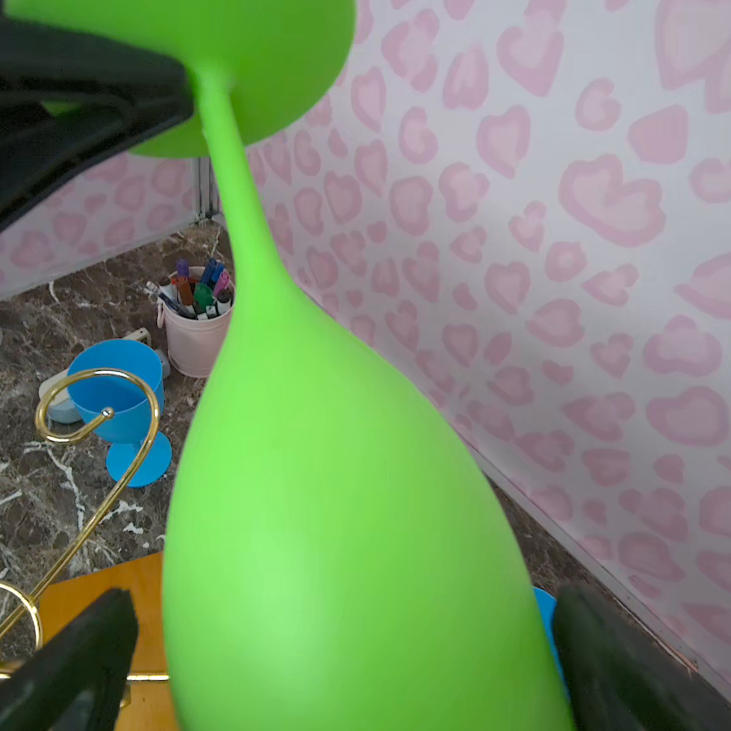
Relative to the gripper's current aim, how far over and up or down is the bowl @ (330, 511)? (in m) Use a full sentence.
For the TCP to aim directly at the bowl @ (330, 511), the required in-plane correction is 0.002 m left and 0.038 m up.
